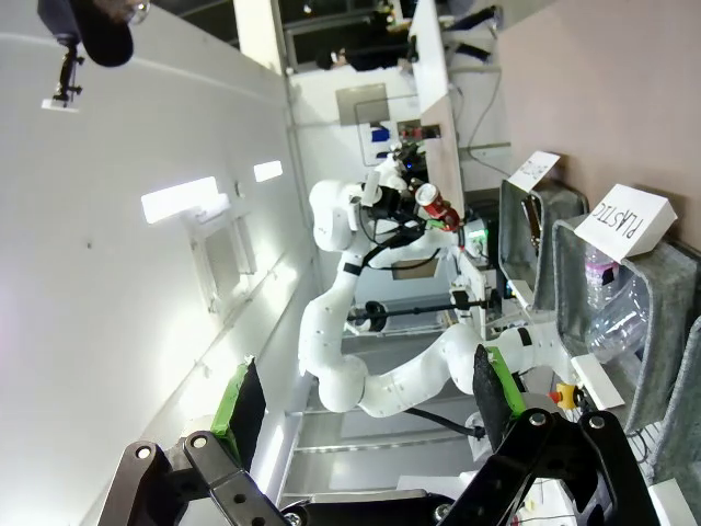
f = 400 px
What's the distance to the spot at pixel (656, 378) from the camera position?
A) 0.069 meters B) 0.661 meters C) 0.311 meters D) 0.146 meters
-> C
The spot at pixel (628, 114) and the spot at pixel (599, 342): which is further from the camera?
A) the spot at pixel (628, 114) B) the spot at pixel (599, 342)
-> B
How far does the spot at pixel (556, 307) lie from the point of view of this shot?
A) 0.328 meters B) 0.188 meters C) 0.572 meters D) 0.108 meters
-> C
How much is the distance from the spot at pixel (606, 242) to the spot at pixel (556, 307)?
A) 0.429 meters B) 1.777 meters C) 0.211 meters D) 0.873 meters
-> C
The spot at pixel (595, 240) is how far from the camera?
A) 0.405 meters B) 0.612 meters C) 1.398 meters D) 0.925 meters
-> A
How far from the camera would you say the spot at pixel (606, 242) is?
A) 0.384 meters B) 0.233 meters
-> A
